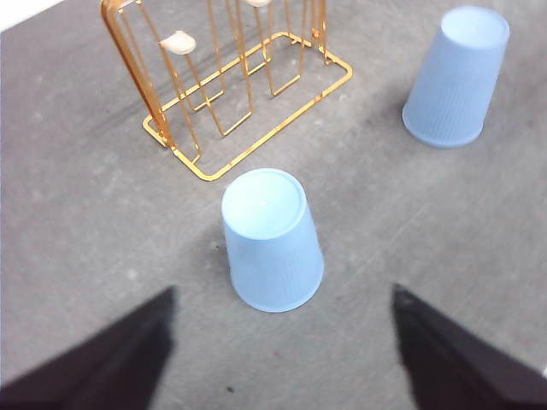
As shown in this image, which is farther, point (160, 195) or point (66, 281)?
point (160, 195)

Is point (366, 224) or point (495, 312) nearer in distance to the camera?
point (495, 312)

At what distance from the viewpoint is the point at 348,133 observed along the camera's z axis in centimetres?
43.0

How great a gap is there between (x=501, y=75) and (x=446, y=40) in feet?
0.53

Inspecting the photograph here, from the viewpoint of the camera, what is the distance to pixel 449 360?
8.8 cm

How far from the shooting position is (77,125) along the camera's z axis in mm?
467

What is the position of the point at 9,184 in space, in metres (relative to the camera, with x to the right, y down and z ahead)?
(-0.300, -0.021, 0.426)

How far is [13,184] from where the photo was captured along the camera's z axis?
0.43 metres

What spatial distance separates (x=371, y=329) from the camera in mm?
315

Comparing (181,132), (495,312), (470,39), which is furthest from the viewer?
(181,132)

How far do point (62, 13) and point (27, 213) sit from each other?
1.233ft

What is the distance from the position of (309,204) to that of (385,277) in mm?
100

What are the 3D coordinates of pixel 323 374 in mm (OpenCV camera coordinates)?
(30, 131, 299)

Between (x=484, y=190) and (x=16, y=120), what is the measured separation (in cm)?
54.2

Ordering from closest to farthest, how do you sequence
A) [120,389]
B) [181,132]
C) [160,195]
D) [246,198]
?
[120,389] < [246,198] < [160,195] < [181,132]

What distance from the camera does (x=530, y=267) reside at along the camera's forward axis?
33.2 centimetres

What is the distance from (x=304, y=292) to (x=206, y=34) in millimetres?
402

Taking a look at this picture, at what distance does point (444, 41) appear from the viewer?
34.5 centimetres

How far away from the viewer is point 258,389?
29.7 centimetres

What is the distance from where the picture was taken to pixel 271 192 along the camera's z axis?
262 mm

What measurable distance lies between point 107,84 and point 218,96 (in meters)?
0.15

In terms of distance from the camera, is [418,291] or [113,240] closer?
[418,291]

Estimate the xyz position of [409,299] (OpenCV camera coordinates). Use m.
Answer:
(0.037, 0.028, 0.114)
